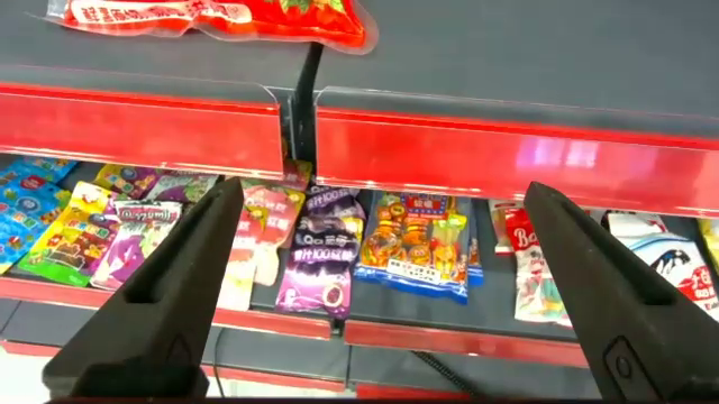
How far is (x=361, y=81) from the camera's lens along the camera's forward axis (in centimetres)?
18.8

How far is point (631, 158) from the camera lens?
0.18m

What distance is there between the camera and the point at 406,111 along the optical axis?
186 mm

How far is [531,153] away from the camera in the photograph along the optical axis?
18.7 centimetres

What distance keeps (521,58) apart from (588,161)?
65 millimetres

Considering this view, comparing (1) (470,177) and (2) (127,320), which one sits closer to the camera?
(2) (127,320)

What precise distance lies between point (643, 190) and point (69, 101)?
31.1cm

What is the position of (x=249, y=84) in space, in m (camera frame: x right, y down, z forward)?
(-0.055, -0.062, 0.187)

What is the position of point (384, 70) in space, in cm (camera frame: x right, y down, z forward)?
(1.4, -7.3, 19.5)

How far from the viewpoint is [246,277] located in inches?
20.79

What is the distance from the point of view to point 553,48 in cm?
20.4

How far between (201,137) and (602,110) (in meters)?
0.21

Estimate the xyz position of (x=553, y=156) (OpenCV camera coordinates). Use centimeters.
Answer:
(10.0, -2.6, 18.7)

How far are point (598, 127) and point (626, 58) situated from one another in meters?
0.05

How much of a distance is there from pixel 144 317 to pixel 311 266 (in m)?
0.47

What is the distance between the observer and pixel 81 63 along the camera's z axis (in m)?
0.20

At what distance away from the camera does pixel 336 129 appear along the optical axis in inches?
7.38

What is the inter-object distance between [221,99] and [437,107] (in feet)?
0.36

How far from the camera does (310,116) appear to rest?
7.81 inches
